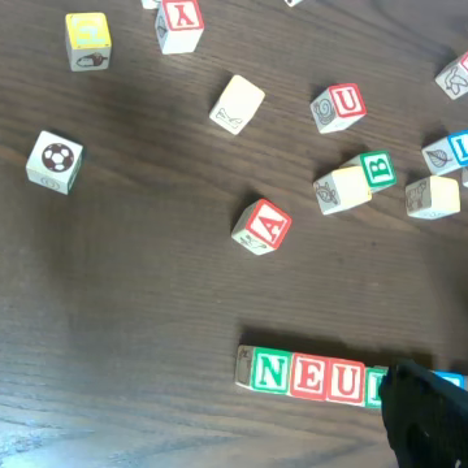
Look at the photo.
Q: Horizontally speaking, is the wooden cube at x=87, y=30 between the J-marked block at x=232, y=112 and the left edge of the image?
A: yes
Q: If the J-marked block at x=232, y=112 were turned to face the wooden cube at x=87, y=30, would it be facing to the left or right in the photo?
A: left
